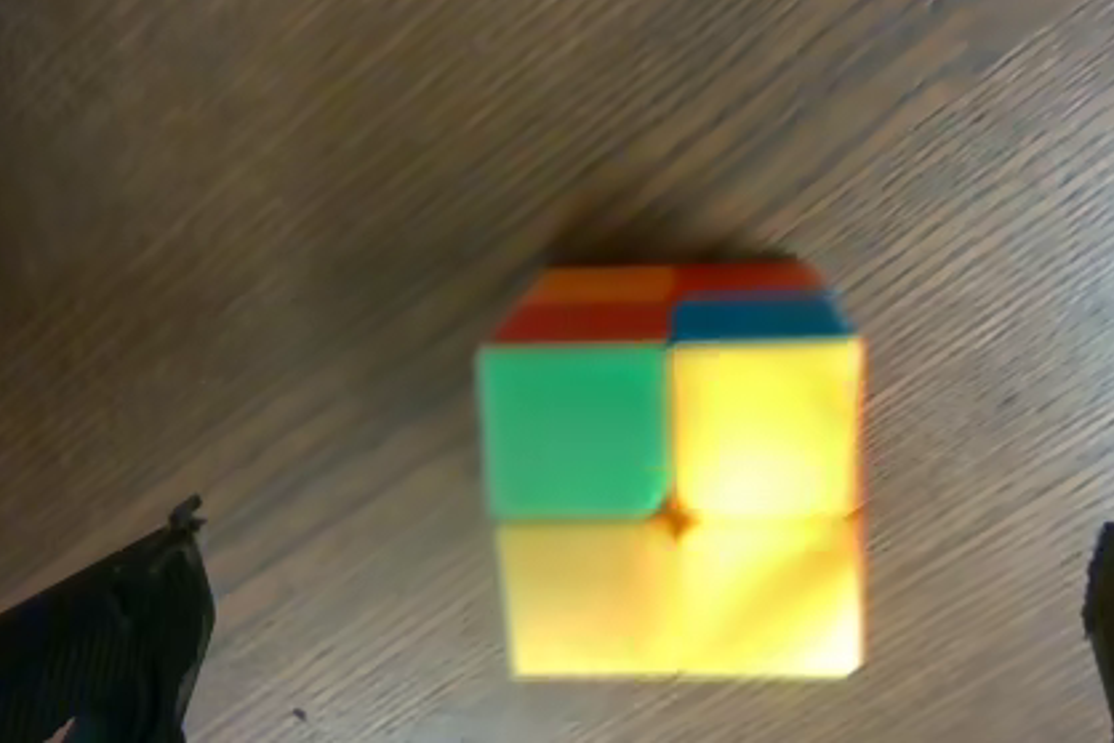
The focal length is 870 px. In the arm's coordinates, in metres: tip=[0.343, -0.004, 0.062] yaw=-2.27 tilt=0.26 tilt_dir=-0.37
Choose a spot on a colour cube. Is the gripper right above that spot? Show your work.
Colour cube: pixel (675, 475)
Going straight down, the gripper lands at: (640, 486)
Error right in the picture ≈ 0.004 m
Error up in the picture ≈ 0.001 m
Picture right, in the arm's axes = (cos(yaw), sin(yaw)) = (cos(-2.27), sin(-2.27)) = (-0.644, -0.765)
Picture up, in the arm's axes = (-sin(yaw), cos(yaw)) = (0.765, -0.644)
Move = error right × picture right + error up × picture up = 0.004 × (-0.644, -0.765) + 0.001 × (0.765, -0.644) = (-0.002, -0.004) m
New position = tip + move = (0.343, -0.004) + (-0.002, -0.004) = (0.341, -0.008) m
Length of the move = √((-0.002)² + (-0.004)²) = 0.004 m
Lined up (within 0.02 m)? 0.004 < 0.02, so yes
